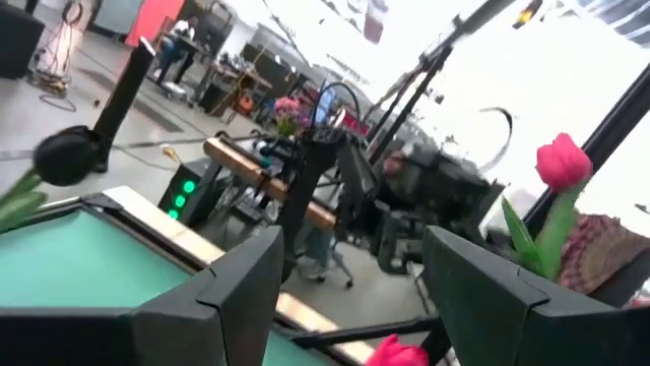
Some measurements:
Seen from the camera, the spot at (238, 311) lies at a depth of 6 cm.
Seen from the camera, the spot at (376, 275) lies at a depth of 386 cm.
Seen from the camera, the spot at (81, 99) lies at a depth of 333 cm.
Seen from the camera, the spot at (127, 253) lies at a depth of 62 cm.
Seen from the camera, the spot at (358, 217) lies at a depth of 43 cm.
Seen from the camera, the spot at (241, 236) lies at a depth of 251 cm.
